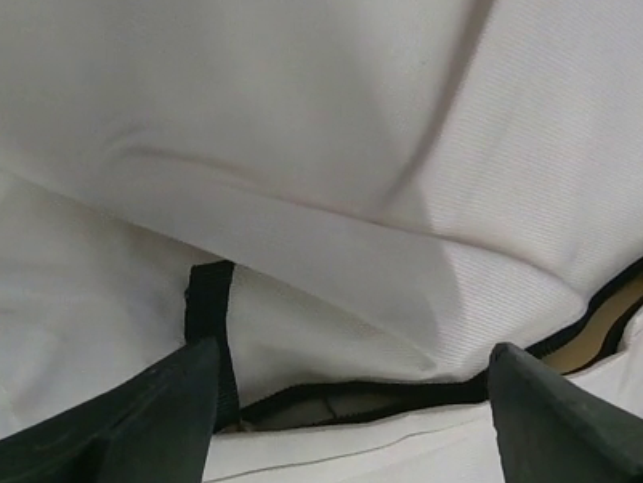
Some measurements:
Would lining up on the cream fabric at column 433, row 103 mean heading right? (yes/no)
yes
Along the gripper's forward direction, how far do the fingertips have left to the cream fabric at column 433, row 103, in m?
0.047
